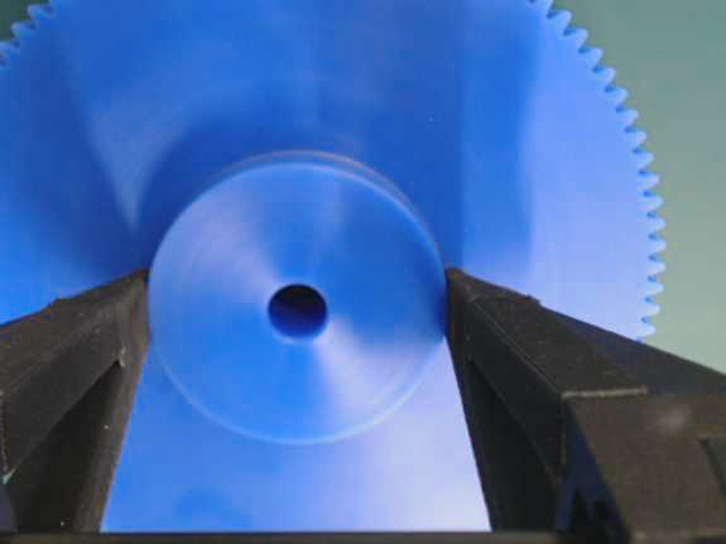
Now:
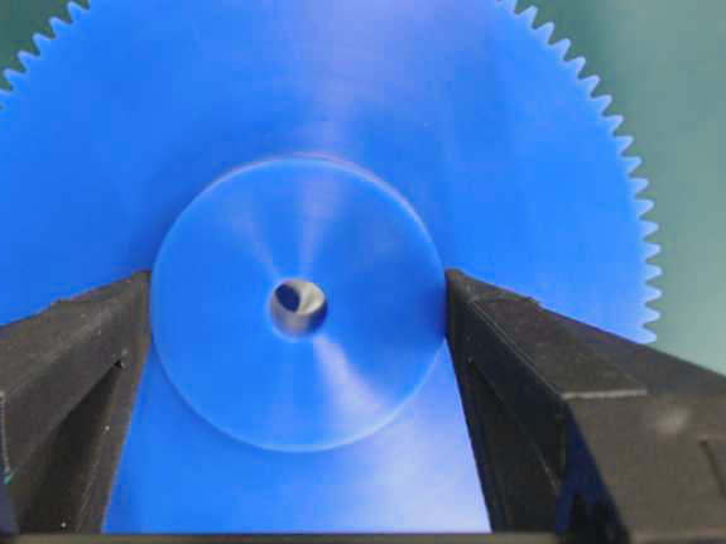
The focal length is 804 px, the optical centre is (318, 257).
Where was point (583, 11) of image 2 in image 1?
out of view
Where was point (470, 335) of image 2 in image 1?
on the gripper
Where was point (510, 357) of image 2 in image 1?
on the gripper
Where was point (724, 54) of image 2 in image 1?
out of view
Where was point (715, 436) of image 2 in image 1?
on the gripper
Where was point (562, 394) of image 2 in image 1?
on the gripper
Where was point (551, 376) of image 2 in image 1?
on the gripper
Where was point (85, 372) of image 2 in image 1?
on the gripper
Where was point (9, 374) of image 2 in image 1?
on the gripper
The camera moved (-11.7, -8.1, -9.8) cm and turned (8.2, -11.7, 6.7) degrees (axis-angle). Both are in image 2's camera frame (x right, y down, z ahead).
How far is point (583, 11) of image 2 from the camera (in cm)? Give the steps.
Same point in image 1: out of view, so can't triangulate
Depth: about 25.4 cm
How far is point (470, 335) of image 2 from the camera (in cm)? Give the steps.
Same point in image 1: it moves with the camera, so can't triangulate
Depth: about 13.7 cm
